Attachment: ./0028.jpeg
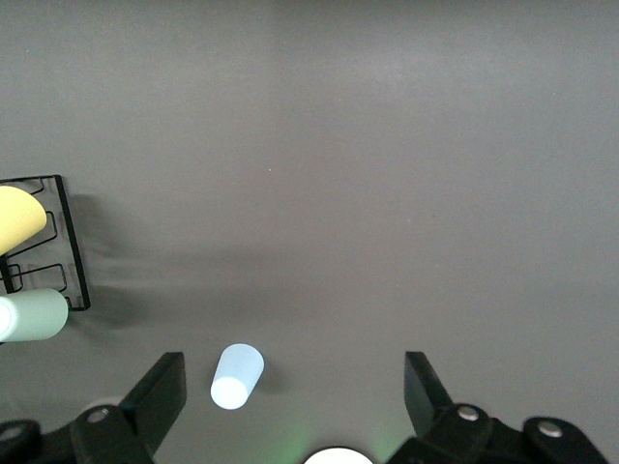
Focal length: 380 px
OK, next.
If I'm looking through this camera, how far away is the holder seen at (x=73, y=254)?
60.9 cm

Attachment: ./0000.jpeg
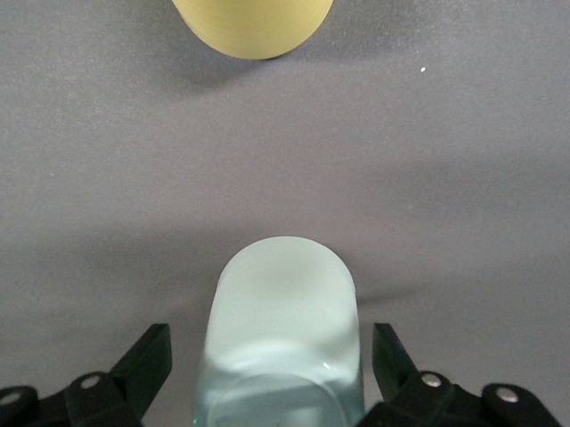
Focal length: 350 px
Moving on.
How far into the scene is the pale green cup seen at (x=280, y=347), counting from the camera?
10.5 cm

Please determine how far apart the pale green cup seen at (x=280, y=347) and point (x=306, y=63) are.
12.6 cm

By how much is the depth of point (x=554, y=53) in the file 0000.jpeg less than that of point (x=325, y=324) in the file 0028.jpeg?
45.8 cm

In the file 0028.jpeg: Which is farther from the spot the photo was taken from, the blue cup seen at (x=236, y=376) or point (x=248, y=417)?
point (x=248, y=417)

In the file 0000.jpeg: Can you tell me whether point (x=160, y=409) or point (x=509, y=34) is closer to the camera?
point (x=509, y=34)

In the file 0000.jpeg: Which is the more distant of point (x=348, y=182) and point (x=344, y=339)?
point (x=348, y=182)

